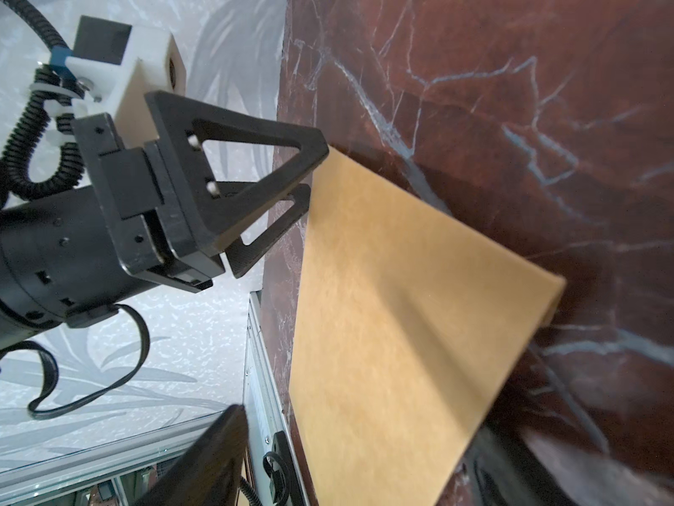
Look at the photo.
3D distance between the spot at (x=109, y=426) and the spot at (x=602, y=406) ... 0.68 m
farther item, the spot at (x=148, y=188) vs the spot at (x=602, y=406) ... the spot at (x=148, y=188)
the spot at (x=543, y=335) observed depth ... 0.08 m
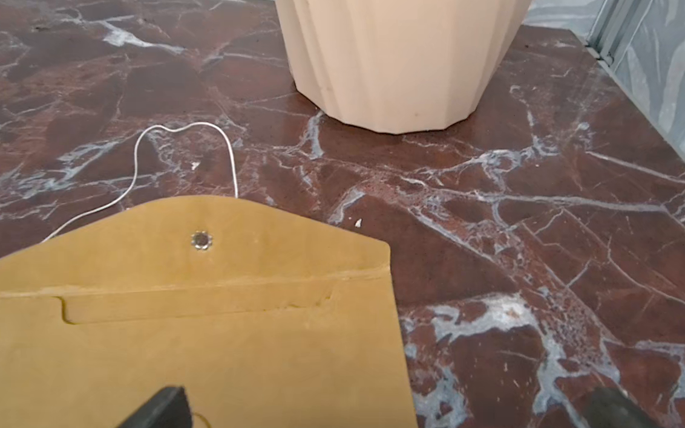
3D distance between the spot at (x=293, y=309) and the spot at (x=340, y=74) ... 0.13 m
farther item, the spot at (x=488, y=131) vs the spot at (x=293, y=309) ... the spot at (x=488, y=131)
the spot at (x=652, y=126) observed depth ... 0.31 m
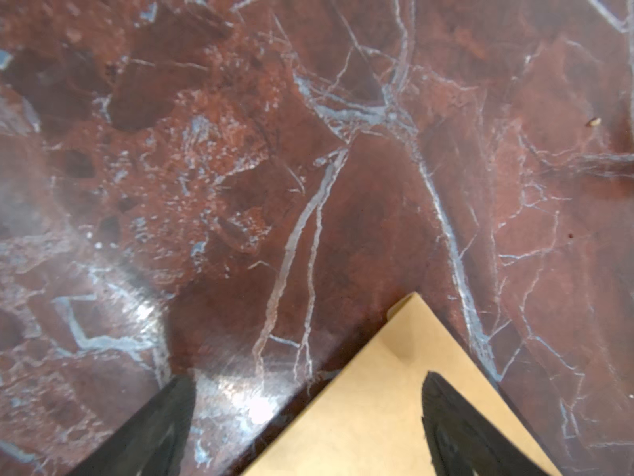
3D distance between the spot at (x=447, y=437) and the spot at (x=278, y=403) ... 0.06 m
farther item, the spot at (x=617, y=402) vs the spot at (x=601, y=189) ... the spot at (x=617, y=402)
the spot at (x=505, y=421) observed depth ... 0.13 m
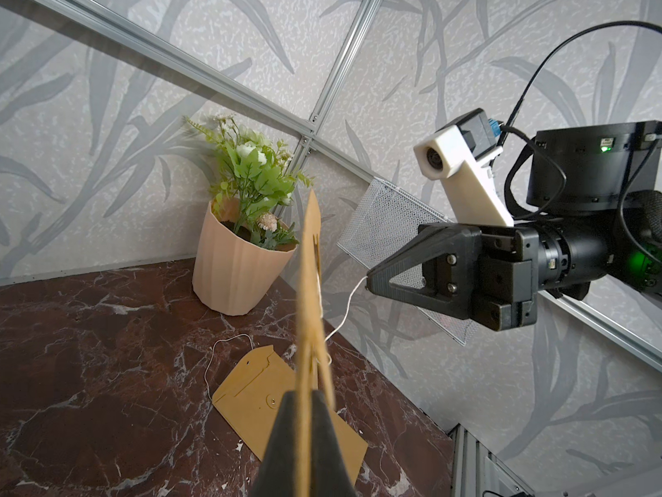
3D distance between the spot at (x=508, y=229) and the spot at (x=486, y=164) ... 0.05 m
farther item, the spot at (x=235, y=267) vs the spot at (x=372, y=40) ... the spot at (x=372, y=40)
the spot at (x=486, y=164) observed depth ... 0.22 m
